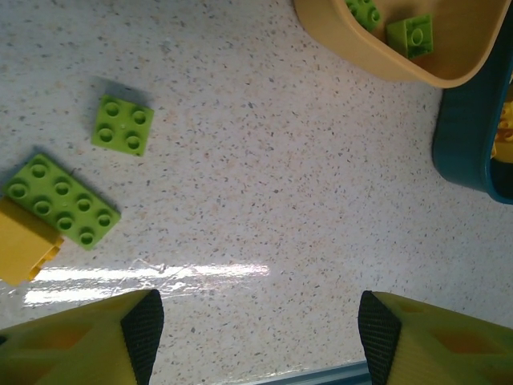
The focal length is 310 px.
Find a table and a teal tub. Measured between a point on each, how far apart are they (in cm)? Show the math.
Table: at (265, 161), depth ≈ 25.8 cm
Teal tub: at (468, 152), depth ≈ 28.4 cm
Gap across the image ≈ 18.7 cm
Depth gap = 28.4 - 25.8 = 2.6 cm
Total distance = √(gap across the image² + depth gap²) = √(18.7² + 2.6²) = 18.9 cm
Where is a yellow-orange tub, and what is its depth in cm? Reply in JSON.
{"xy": [377, 61], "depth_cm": 22.8}
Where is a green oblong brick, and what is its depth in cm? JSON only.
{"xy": [62, 210], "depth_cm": 19.7}
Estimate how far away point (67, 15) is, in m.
0.186
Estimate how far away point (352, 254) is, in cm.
31.6
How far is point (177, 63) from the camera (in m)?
0.216
